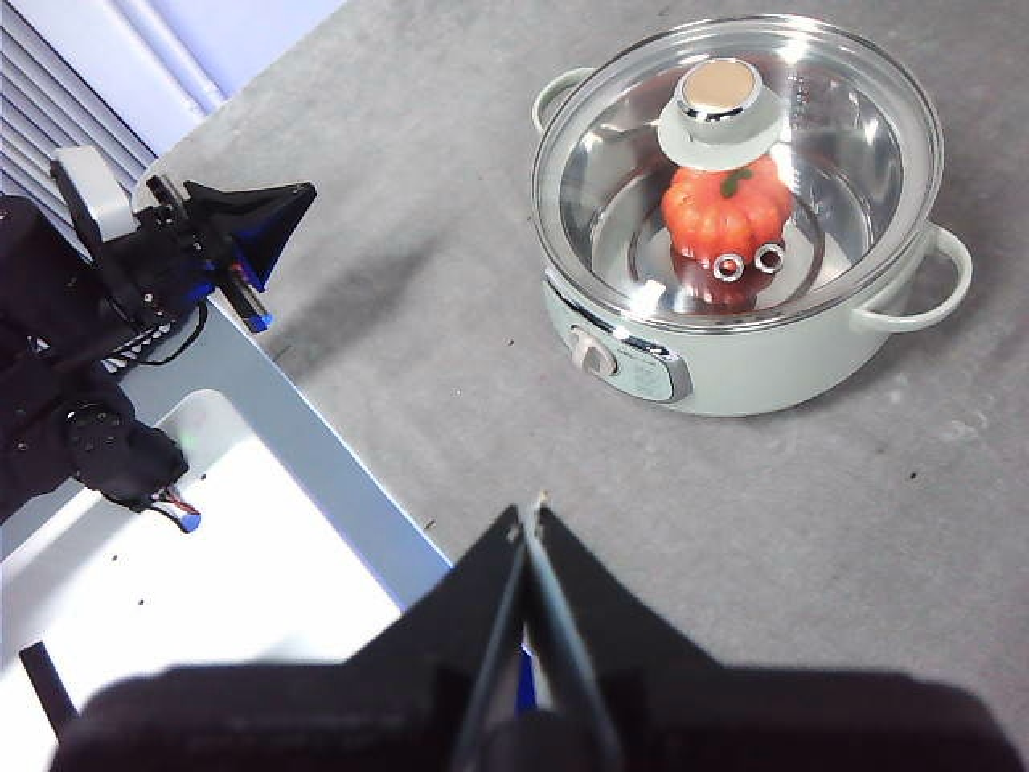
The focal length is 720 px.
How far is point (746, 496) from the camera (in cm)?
48.9
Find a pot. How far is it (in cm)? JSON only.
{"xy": [774, 348], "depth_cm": 40.8}
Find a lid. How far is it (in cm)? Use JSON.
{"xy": [740, 160], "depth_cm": 40.5}
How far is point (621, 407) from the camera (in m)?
0.54
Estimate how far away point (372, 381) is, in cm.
60.2
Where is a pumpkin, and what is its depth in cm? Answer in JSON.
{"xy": [727, 206], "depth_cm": 46.7}
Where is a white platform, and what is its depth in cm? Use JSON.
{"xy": [209, 546], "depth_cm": 56.7}
